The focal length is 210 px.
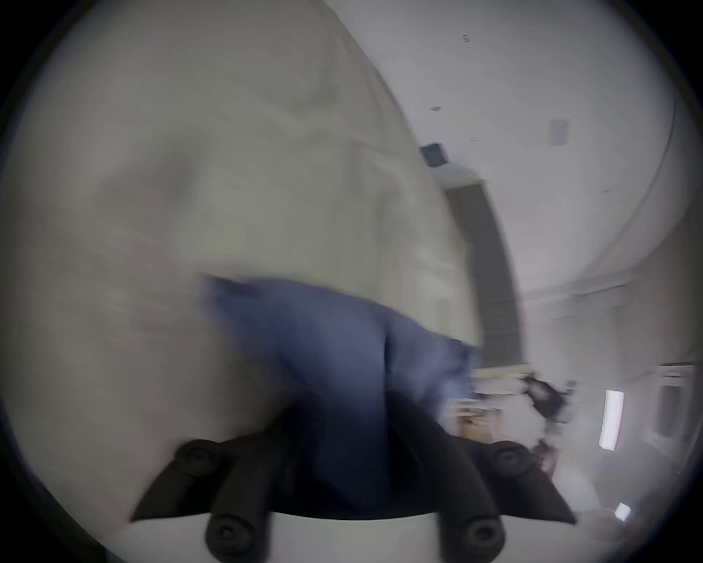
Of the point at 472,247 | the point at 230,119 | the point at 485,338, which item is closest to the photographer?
the point at 230,119

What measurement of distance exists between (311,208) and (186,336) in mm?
113

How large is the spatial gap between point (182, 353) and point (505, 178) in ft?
5.80

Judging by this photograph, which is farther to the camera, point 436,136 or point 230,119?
point 436,136

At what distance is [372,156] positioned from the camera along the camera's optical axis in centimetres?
25.0

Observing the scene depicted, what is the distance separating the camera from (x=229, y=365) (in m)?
0.07

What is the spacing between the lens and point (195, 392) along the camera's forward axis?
0.210ft

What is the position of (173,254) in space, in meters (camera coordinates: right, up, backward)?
(-0.074, 0.011, -0.065)

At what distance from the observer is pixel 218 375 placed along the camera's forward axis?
0.245 ft

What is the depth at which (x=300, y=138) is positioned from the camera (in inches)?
5.39

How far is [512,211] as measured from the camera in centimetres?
143.8

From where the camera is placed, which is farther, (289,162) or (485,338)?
(485,338)

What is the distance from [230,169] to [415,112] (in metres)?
1.16

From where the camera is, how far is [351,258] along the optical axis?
0.18 m

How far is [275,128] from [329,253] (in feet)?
0.34

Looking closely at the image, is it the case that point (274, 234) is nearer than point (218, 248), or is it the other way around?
point (218, 248)

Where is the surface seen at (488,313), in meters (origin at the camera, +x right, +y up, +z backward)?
(0.691, -0.157, -0.903)

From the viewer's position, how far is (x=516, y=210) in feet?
4.63

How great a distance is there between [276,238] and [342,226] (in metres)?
0.07

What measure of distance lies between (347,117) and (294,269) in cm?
21.8

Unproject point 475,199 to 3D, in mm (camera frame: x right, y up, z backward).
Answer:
(789, 530, -1122)

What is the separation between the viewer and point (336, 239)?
162mm

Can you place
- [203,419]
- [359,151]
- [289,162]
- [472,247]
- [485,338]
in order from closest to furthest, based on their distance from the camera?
[203,419], [289,162], [359,151], [485,338], [472,247]
